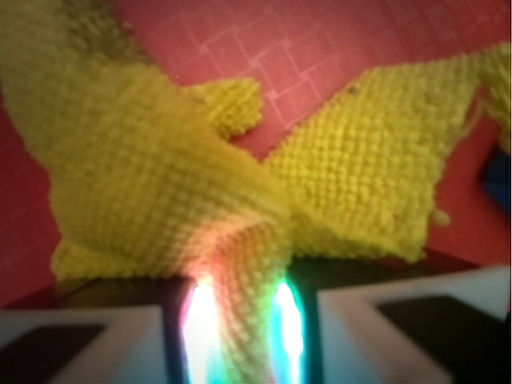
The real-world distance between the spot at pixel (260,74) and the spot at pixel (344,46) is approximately 2.5 centimeters.
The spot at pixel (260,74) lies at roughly 6.8 centimeters from the camera.
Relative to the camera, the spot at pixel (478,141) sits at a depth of 7.6 centimeters.
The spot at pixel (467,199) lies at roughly 7.9 centimeters from the camera.
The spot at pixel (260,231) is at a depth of 6.3 centimeters.
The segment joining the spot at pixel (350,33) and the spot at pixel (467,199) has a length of 6.3 centimeters.
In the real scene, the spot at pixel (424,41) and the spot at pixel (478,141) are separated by 3.5 centimeters, point to point.
